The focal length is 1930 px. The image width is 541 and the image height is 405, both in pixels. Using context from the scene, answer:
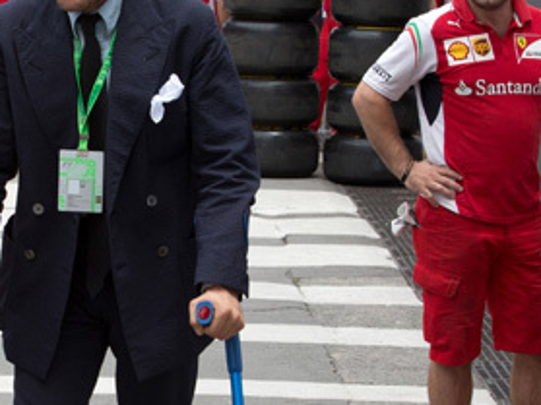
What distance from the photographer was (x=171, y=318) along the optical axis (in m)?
4.72

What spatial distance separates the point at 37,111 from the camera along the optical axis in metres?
4.73

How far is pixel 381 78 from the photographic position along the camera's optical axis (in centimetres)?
685

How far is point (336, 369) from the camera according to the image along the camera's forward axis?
9007 mm

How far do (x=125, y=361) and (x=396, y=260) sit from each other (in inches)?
282

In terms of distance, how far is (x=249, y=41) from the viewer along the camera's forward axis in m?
14.9

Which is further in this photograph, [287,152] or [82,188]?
[287,152]

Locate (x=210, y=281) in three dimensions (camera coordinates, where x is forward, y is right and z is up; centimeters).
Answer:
(463, -14, -19)

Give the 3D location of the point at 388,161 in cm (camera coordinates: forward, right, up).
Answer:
(689, 42, 14)

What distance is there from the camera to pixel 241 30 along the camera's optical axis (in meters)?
15.0

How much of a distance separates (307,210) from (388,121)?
22.1ft

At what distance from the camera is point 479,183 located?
679 cm

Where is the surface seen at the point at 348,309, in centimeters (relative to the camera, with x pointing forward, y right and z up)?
(1043, 42, -58)

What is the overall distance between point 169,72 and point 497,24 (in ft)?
7.60

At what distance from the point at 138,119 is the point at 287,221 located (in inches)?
333

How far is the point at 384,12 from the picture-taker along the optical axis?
47.5 ft

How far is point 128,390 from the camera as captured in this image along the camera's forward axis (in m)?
4.80

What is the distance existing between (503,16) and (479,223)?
72cm

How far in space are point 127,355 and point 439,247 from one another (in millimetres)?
2368
